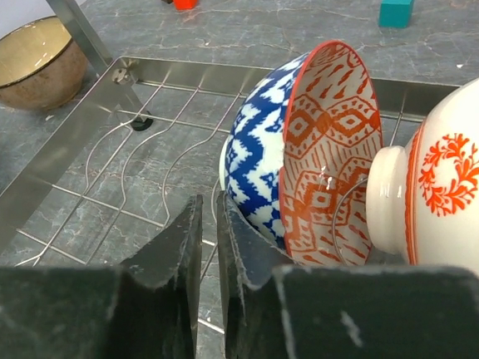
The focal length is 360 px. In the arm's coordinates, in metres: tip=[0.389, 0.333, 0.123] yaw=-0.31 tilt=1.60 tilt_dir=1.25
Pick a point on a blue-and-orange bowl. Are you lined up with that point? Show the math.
Blue-and-orange bowl: pixel (262, 143)
Going straight down, the gripper lands at: (255, 295)
Error right in the picture: about 0.027 m
Error up in the picture: about 0.005 m
Picture right, in the arm's axes = (cos(yaw), sin(yaw)) = (cos(-0.31), sin(-0.31)) = (0.952, -0.305)
Picture up, in the arm's axes = (-sin(yaw), cos(yaw)) = (0.305, 0.952)
Move = error right * picture right + error up * picture up = 0.027 * (0.952, -0.305) + 0.005 * (0.305, 0.952) = (0.027, -0.003) m
New position = tip + move = (0.389, 0.333) + (0.027, -0.003) = (0.416, 0.330) m
Distance to move = sqrt(0.027^2 + (-0.003)^2) = 0.027 m
Lined up (within 0.02 m)? 0.027 >= 0.02, so no
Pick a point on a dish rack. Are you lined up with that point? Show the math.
Dish rack: pixel (54, 168)
Going straight down, the gripper lands at: (255, 295)
Error right in the picture: about -0.138 m
Error up in the picture: about 0.089 m
Picture right, in the arm's axes = (cos(yaw), sin(yaw)) = (cos(-0.31), sin(-0.31)) = (0.952, -0.305)
Picture up, in the arm's axes = (-sin(yaw), cos(yaw)) = (0.305, 0.952)
Move = error right * picture right + error up * picture up = -0.138 * (0.952, -0.305) + 0.089 * (0.305, 0.952) = (-0.104, 0.127) m
New position = tip + move = (0.389, 0.333) + (-0.104, 0.127) = (0.285, 0.460) m
Distance to move = sqrt((-0.104)^2 + 0.127^2) = 0.164 m
Lined up (within 0.02 m)? 0.164 >= 0.02, so no
